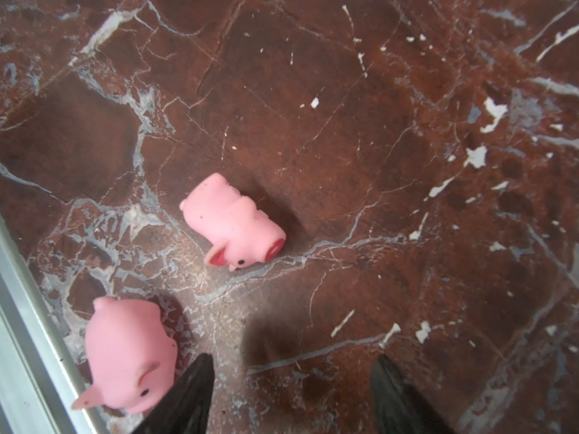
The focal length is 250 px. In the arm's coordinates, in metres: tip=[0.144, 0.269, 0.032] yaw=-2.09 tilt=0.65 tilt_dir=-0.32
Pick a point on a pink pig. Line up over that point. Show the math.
Pink pig: at (247, 238)
Where the gripper would land: (293, 346)
Offset right in the picture ~ -0.015 m
Offset up in the picture ~ 0.044 m
Picture right, in the arm's axes = (cos(yaw), sin(yaw)) = (cos(-2.09), sin(-2.09)) = (-0.496, -0.868)
Picture up, in the arm's axes = (-sin(yaw), cos(yaw)) = (0.868, -0.496)
Move = offset right * picture right + offset up * picture up = -0.015 * (-0.496, -0.868) + 0.044 * (0.868, -0.496) = (0.046, -0.009) m
New position = tip + move = (0.144, 0.269) + (0.046, -0.009) = (0.190, 0.260) m
Distance to move = sqrt(0.046**2 + (-0.009)**2) = 0.047 m
Lined up to begin with (within 0.02 m)? 0.047 >= 0.02, so no
